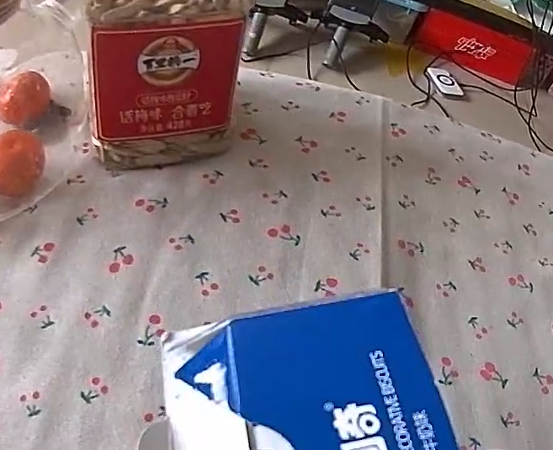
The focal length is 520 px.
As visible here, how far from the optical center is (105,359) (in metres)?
0.23

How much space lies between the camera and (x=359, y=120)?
37.8 centimetres

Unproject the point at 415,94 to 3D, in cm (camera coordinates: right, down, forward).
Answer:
(27.6, -27.9, 103.6)

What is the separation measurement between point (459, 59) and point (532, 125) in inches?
9.37

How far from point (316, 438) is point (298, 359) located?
0.02 meters

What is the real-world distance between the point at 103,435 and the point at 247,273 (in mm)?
113

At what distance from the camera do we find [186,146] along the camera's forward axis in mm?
317

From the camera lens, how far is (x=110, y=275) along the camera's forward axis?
0.863 feet

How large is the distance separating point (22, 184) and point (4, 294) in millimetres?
70

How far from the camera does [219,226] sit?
29.4cm

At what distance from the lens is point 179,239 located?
0.28 meters

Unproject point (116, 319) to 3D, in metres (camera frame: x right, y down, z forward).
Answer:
(-0.081, 0.043, 0.247)

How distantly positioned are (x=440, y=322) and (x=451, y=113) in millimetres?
835

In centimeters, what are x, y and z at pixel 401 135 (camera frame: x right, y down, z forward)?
(9.1, -6.9, 37.9)

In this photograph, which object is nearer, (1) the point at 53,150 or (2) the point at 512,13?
(1) the point at 53,150

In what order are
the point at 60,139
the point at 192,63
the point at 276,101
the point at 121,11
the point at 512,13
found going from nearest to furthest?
1. the point at 121,11
2. the point at 192,63
3. the point at 60,139
4. the point at 276,101
5. the point at 512,13

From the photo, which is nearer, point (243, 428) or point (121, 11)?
point (243, 428)

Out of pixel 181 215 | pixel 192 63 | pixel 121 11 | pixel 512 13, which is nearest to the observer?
pixel 121 11

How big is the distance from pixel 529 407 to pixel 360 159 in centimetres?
19.4

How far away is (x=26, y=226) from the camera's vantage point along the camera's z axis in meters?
0.28

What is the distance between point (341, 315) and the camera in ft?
0.40

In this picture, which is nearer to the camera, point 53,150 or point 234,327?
point 234,327

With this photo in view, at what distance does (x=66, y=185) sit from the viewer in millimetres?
300
